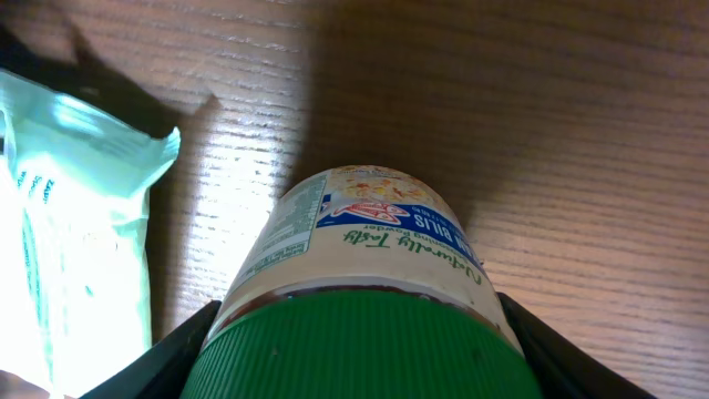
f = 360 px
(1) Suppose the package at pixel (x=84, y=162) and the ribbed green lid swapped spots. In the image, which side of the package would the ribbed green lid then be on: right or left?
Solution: left
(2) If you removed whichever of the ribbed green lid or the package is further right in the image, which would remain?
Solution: the package
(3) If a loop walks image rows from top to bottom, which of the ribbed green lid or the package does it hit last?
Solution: the ribbed green lid
